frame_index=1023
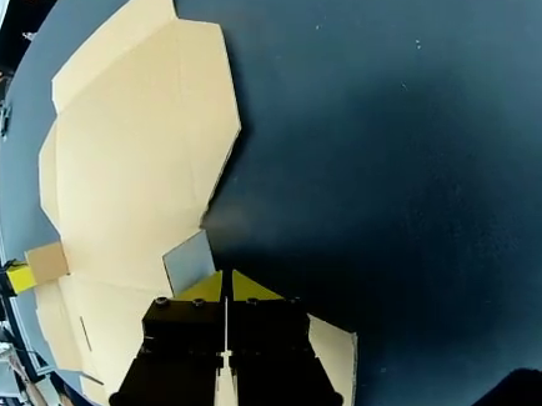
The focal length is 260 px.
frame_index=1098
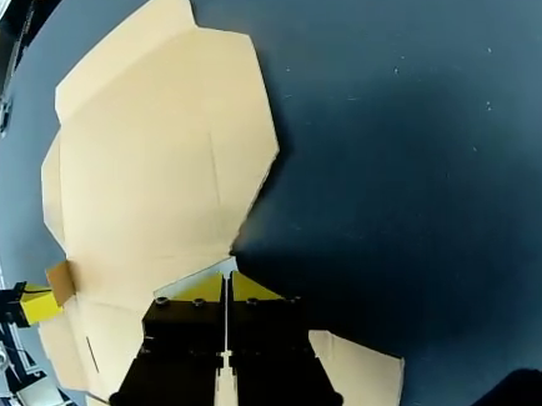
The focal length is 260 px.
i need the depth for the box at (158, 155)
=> 0.145 metres.
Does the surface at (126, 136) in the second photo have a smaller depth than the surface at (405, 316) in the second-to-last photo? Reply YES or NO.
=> NO.
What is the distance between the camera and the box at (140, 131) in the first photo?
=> 0.150 metres.
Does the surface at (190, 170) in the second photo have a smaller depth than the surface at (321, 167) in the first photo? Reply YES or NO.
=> NO.
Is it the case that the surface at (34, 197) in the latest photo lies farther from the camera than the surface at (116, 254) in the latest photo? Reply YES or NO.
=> YES.
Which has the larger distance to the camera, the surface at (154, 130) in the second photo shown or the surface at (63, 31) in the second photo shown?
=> The surface at (63, 31) in the second photo shown.
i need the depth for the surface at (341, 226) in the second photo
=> 0.110 metres.
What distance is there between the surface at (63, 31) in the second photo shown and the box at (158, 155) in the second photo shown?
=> 0.315 metres.
